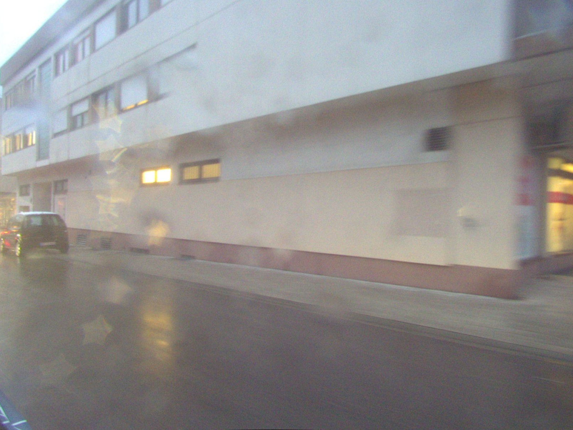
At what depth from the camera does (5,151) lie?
23.8m

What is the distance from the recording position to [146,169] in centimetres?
1349

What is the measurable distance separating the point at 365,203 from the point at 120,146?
978cm

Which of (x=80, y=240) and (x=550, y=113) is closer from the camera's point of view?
(x=550, y=113)

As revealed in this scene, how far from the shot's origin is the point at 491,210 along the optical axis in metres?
6.26

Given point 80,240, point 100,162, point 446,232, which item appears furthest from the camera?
point 80,240

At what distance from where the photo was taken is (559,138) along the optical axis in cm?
723

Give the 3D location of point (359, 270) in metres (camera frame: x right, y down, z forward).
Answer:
(1.58, 1.17, 7.82)

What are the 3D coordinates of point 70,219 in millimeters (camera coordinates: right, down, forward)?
(-11191, 226, 18108)

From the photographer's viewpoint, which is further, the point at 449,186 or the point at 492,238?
the point at 449,186

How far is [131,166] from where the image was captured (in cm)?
1421

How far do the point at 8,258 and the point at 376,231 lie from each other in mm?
12755

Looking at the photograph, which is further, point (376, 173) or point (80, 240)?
point (80, 240)

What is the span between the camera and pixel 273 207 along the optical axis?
30.6 feet

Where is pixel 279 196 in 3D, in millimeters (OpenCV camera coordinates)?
(-194, -456, 9235)

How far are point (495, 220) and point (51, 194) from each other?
21921 millimetres

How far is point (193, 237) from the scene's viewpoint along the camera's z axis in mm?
11510

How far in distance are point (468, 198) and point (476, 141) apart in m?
0.98

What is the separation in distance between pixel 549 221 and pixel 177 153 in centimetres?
1065

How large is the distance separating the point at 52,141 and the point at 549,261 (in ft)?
67.2

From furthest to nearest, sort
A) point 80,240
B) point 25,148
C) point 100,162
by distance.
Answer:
point 25,148
point 80,240
point 100,162

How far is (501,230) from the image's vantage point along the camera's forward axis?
20.2 feet

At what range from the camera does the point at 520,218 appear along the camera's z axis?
6.00 meters
